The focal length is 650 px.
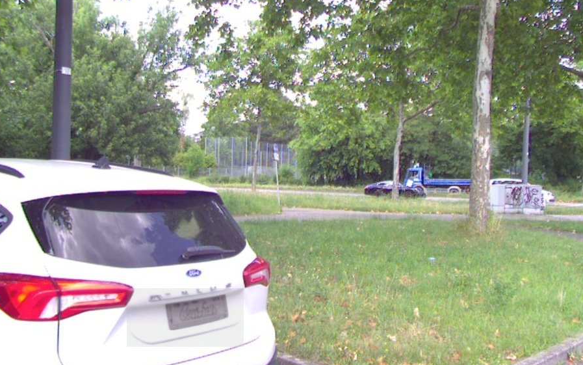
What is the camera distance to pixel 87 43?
26743mm

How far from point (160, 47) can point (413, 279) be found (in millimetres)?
20993

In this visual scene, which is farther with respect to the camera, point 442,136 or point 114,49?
point 442,136

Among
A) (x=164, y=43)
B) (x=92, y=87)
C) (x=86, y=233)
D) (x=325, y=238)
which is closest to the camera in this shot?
(x=86, y=233)

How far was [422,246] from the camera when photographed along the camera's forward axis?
36.9 ft

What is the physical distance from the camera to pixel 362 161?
65.1 meters

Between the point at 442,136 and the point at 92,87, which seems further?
the point at 442,136

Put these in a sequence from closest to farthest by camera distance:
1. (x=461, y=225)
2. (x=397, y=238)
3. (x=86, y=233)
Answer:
(x=86, y=233)
(x=397, y=238)
(x=461, y=225)

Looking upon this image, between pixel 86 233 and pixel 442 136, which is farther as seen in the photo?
pixel 442 136

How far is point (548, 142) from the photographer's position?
69.8 meters

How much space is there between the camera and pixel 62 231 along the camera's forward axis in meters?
2.81

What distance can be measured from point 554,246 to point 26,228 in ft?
36.8

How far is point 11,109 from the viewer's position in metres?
24.7

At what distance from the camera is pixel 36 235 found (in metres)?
2.72

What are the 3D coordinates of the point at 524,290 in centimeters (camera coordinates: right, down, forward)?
(261, 118, 768)

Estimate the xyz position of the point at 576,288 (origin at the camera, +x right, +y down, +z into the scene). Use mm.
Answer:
(3278, 1180, 7927)

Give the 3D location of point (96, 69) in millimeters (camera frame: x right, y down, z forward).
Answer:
(-7773, -4351, 24982)

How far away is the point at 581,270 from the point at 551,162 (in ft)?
214

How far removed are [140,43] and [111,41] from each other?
1.95m

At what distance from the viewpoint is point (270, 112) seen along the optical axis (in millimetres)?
40241

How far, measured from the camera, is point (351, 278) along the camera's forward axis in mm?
7954

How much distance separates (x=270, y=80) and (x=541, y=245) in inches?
1331

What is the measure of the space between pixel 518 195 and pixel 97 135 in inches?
813
